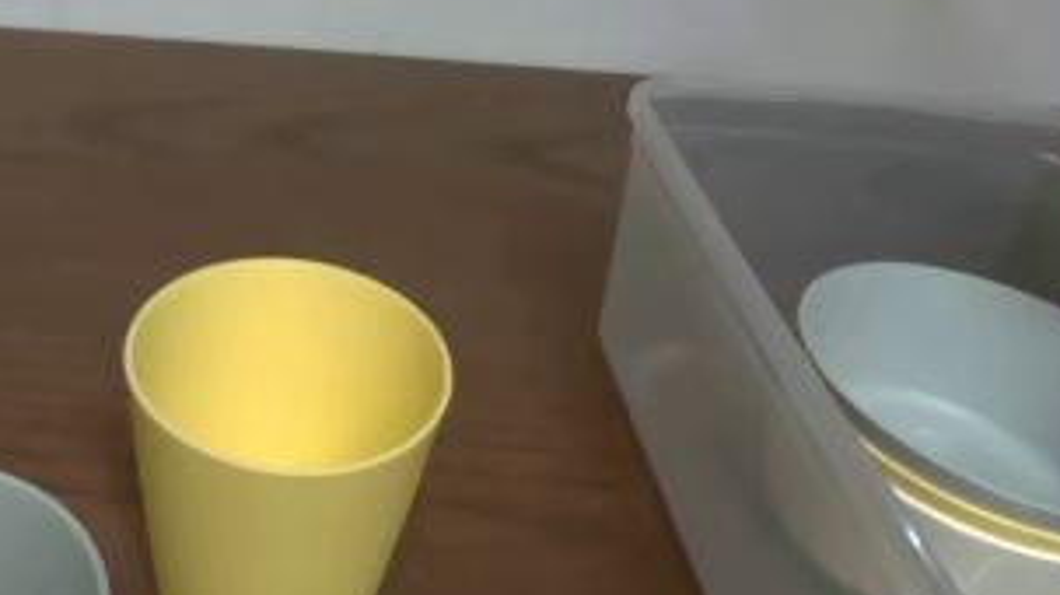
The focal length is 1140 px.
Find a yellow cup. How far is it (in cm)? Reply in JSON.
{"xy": [288, 365], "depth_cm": 30.2}
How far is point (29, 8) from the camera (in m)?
0.578
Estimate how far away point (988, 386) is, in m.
0.371
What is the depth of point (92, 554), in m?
0.206
